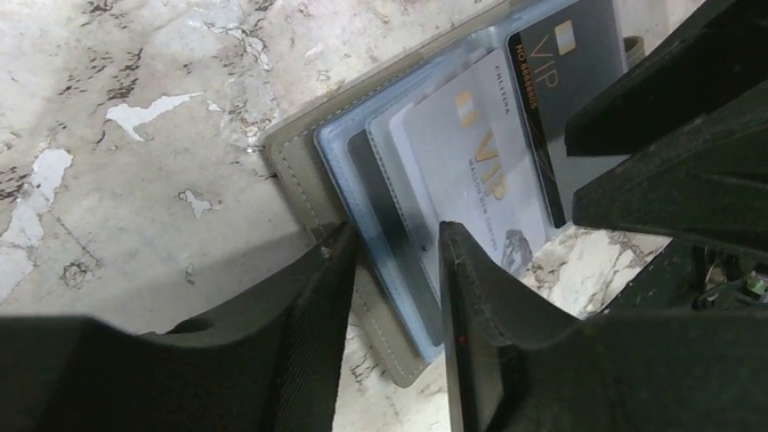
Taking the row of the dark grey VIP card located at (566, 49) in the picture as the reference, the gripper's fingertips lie below it.
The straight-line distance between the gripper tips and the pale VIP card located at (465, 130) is 0.041 m.
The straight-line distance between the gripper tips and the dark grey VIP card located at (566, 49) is 0.099 m.
